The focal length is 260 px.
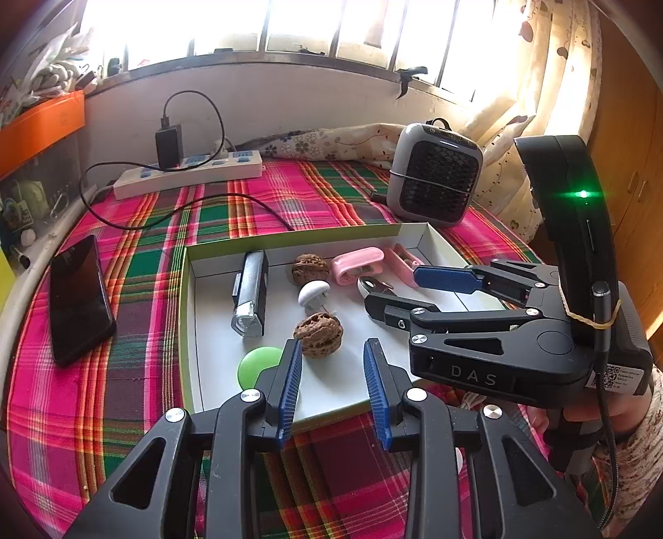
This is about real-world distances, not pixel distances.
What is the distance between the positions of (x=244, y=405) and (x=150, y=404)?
0.109m

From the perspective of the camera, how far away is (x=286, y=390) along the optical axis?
0.083m

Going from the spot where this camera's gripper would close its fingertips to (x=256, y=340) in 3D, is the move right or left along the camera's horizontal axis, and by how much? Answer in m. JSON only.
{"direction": "left", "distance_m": 0.052}

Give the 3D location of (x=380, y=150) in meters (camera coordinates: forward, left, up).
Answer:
(0.452, -0.096, 0.259)

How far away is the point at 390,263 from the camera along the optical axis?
246 millimetres

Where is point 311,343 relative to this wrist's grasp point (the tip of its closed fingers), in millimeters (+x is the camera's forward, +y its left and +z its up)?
(23, 12, -3)

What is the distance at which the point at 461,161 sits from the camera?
0.262 metres

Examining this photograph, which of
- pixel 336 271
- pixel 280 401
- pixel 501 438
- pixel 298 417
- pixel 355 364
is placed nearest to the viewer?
pixel 501 438

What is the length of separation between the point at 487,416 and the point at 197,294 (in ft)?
0.675

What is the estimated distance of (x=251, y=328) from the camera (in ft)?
0.532

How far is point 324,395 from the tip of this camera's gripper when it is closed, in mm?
42

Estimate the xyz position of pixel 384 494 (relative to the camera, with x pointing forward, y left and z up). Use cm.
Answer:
(10.8, -3.1, -12.3)

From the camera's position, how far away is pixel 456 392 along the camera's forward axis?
6.37 inches

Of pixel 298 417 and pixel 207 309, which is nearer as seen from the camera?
pixel 298 417

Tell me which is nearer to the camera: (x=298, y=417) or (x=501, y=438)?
(x=501, y=438)

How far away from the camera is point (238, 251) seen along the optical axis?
200 mm

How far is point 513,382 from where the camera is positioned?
7.3 cm

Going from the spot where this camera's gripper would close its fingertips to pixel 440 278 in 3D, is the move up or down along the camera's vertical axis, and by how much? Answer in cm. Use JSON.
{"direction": "up", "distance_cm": 3.7}

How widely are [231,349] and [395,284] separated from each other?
6.06 inches

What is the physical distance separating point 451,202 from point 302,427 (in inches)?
12.15

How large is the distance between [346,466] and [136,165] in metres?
0.557

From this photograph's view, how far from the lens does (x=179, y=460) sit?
1.87 inches

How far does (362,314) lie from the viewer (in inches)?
7.95

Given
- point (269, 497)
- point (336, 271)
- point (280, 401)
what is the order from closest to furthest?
point (280, 401) < point (269, 497) < point (336, 271)

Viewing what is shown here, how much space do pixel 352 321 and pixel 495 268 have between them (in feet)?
0.404

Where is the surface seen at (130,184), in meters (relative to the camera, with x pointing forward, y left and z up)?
(0.282, 0.310, 0.150)

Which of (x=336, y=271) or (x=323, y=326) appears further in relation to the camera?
(x=336, y=271)
